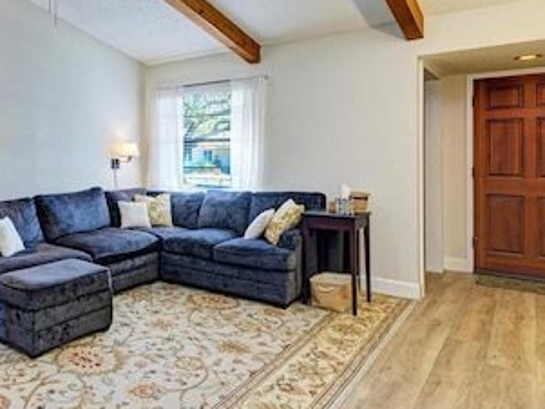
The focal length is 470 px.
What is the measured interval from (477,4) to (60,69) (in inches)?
152

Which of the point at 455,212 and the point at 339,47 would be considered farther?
the point at 455,212

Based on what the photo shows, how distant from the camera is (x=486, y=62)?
4.85 metres

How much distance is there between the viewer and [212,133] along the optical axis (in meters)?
5.55

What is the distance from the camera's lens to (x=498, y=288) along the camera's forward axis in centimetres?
509

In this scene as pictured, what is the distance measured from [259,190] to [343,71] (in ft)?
4.89

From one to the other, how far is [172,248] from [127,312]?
901 millimetres

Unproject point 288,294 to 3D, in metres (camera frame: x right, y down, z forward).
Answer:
(0.07, 0.70, 4.05)

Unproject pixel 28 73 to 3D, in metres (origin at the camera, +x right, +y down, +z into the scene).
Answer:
(-2.43, -1.30, 4.13)

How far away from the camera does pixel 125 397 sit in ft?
8.12

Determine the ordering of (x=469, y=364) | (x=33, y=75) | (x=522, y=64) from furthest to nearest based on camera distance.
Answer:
(x=522, y=64) → (x=33, y=75) → (x=469, y=364)

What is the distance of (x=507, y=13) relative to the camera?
4061 mm

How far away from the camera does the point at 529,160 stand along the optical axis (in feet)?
17.7

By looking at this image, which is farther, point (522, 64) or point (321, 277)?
point (522, 64)

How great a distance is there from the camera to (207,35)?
4.77 metres

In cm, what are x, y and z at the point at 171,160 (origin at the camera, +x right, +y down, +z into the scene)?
(-129, -56, 568)

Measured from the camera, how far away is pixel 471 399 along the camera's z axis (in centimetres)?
287

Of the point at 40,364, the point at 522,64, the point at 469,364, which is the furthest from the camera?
the point at 522,64

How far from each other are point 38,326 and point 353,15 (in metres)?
3.62

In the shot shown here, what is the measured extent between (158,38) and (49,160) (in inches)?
71.2

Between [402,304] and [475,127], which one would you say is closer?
[402,304]

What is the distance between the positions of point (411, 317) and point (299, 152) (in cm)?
183

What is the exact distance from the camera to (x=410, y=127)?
14.8ft
